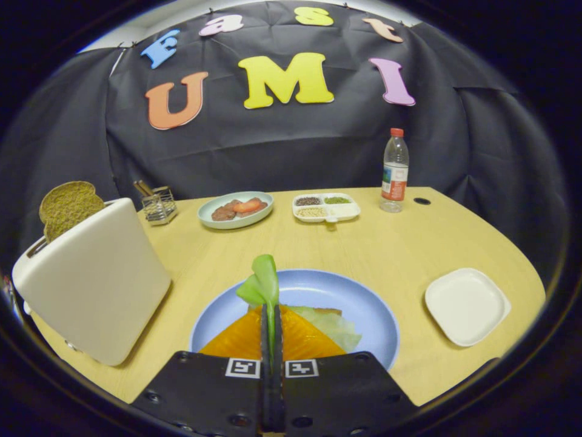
Need depth of the divided tray at <326, 208> from the camera. Measure in millimetres.
471mm

Give the depth of the dish at <234, 210> relative to the camera. Measure in millimetres.
497mm

Tell me the distance from the camera to the orange slice at <304, 343>. Measure in millimetres.
85mm

How far away does the bottle at <395, 171> sit from the point where this was shot? Measure in millimetres.
408mm

